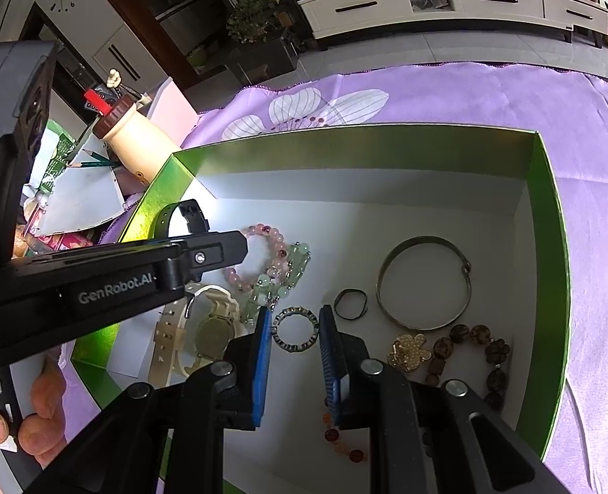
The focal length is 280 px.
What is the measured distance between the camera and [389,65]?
1.081 metres

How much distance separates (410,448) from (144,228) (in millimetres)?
236

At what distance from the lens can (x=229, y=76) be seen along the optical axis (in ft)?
5.937

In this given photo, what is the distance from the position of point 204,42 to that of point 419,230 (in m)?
3.393

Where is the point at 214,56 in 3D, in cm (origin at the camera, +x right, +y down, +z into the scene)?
(-93.7, -202.4, 236.6)

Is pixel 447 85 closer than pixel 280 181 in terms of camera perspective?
No

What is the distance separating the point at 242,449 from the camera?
0.145 metres

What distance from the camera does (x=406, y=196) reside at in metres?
0.178

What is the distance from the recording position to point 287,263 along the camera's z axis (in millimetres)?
203

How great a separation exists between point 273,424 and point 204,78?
269.5 cm

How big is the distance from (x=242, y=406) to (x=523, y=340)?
5.01 inches

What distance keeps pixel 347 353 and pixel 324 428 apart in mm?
85

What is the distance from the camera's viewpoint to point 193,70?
85.45 inches

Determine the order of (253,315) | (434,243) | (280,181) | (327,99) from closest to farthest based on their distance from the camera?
(434,243) < (253,315) < (280,181) < (327,99)

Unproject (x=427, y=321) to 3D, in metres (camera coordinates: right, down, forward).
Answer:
(0.070, 0.043, 0.145)

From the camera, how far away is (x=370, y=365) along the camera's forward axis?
0.252ft

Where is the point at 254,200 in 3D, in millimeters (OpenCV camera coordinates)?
(-45, -43, 252)

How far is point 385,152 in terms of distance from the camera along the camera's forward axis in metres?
0.150

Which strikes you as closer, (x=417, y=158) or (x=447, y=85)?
(x=417, y=158)

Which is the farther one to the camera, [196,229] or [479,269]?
[196,229]

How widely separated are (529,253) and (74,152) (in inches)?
24.56

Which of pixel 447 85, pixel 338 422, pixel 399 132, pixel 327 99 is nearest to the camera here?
pixel 338 422

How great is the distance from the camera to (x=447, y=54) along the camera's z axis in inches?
38.44
